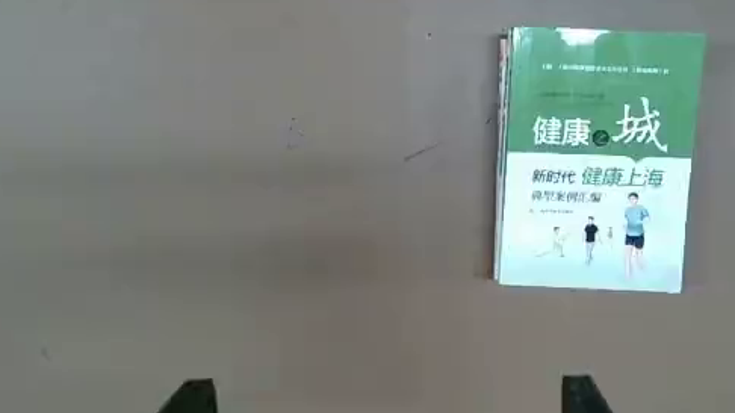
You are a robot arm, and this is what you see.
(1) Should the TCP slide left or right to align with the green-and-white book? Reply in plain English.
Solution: Aligning the TCP with the green-and-white book requires a shift to the right.
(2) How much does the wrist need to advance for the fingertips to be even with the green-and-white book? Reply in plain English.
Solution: The axial distance from the jaws to the green-and-white book is 39.0 cm.
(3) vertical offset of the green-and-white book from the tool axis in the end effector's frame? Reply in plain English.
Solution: From the hand camera's perspective, the green-and-white book is offset from the gripper centerline by 2.4 cm up.
